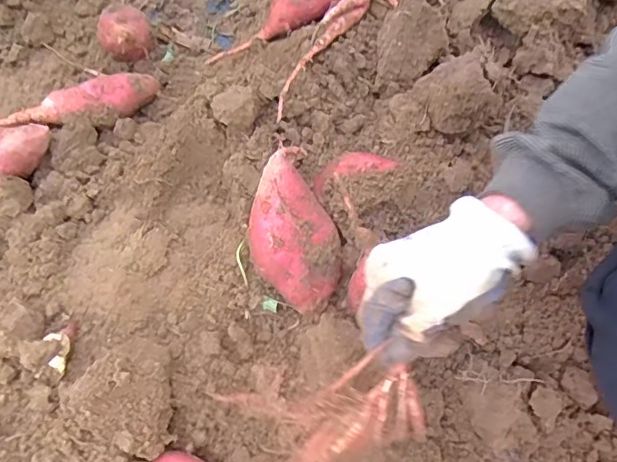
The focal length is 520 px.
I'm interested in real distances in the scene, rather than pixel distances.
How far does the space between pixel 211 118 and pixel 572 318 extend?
44.0 cm

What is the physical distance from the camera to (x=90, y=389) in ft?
1.48

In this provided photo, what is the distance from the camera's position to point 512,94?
1.835 ft

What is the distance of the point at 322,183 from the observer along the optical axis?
54.7 cm

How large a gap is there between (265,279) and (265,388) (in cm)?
10.9

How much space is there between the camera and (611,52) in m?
0.34

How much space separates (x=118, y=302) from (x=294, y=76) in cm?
30.8

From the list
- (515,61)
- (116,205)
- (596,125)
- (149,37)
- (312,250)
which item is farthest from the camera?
(149,37)

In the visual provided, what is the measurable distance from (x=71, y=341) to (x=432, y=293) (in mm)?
390

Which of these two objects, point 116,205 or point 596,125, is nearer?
point 596,125

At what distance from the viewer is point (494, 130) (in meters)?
0.55

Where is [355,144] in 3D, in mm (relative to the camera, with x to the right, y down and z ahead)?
(52, -96, 578)

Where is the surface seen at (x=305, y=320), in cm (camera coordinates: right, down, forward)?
(-0.3, 9.5, 54.5)

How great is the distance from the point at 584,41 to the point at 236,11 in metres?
0.50

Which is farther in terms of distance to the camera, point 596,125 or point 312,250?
point 312,250

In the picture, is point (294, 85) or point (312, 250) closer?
point (312, 250)

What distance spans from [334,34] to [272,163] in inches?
7.16

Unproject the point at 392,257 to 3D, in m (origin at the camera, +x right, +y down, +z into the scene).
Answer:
(0.054, 0.017, 0.331)

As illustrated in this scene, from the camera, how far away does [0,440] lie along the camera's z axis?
0.47 metres

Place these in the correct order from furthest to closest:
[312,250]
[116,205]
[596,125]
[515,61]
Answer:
[116,205]
[515,61]
[312,250]
[596,125]

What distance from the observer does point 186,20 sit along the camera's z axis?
0.81 m

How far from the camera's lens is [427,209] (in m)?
0.53

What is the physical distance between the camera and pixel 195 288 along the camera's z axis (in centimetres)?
54.7
